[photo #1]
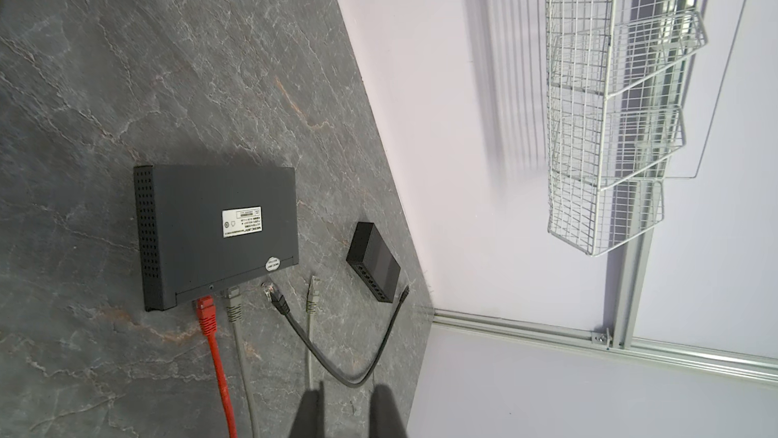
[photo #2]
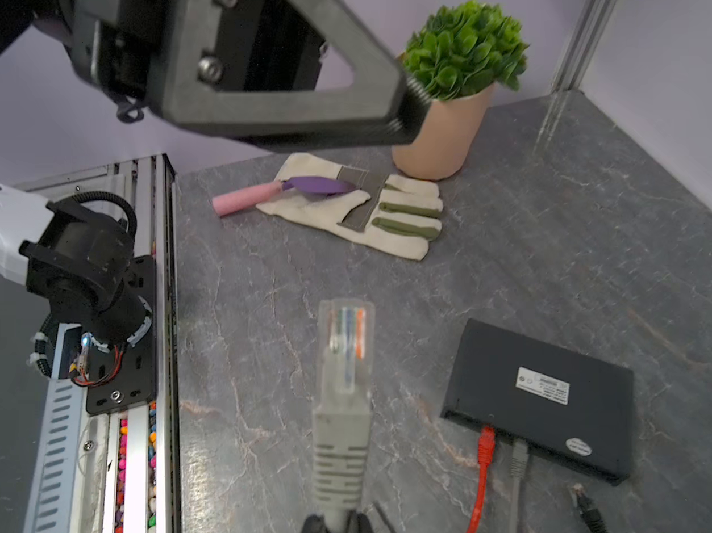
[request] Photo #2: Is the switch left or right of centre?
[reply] right
